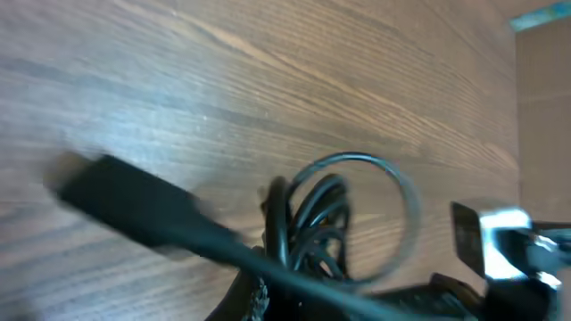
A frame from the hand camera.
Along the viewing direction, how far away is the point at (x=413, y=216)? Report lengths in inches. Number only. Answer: 17.7
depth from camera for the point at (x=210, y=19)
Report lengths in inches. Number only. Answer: 10.1
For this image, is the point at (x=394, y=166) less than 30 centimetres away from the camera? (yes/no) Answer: No.
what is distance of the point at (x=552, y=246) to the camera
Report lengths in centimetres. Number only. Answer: 14.6
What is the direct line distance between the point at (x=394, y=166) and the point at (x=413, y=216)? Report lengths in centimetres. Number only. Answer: 9.2
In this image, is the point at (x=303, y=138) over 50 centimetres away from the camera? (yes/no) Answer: No.
